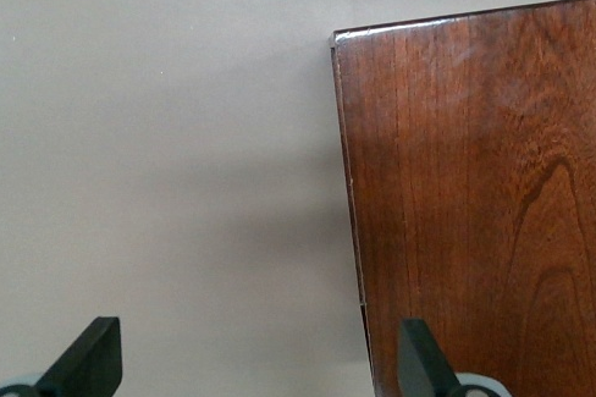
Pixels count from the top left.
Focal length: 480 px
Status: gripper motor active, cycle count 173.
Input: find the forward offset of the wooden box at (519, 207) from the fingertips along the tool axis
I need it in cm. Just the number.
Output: 19.7
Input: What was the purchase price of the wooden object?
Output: Its price cannot be determined from the photo.
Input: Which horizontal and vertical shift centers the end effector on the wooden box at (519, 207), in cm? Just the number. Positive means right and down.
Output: (18.5, -0.2)
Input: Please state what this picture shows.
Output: The picture shows part of a glossy reddish-brown wooden object beside a plain grey surface, with two dark gripper fingers at the lower edge.
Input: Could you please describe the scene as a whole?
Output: A polished, reddish-brown wooden object with visible grain occupies the right side of the view, and a plain grey surface with soft shadows fills the left. Two dark gripper fingers extend into view from the bottom edge.
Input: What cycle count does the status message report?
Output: 173 cycles.
